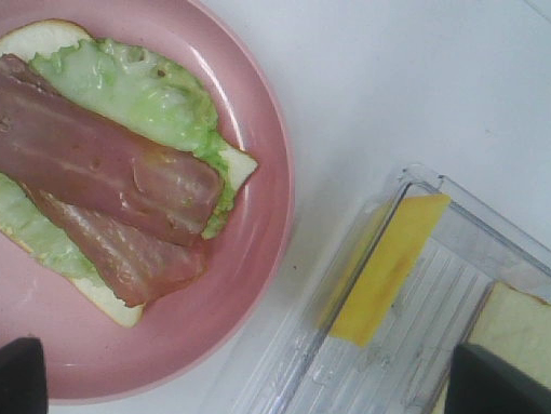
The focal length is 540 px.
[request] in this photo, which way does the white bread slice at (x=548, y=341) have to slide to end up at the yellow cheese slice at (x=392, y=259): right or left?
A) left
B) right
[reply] A
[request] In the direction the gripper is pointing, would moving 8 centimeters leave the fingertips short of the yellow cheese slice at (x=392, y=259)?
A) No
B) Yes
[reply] B
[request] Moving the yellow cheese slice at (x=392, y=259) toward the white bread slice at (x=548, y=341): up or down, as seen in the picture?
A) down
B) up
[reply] A
